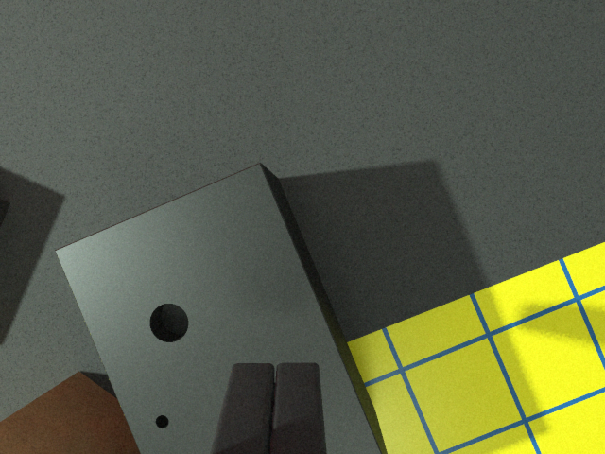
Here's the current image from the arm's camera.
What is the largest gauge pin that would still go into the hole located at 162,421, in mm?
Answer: 5 millimeters
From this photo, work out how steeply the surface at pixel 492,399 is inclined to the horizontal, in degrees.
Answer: 0°
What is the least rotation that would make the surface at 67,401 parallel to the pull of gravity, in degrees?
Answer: 0°
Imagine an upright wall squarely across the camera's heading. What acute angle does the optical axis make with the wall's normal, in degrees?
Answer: 87°
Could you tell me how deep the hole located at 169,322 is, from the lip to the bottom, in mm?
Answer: 14 millimeters
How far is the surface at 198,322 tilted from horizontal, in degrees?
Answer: 0°
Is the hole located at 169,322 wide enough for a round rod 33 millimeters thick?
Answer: no
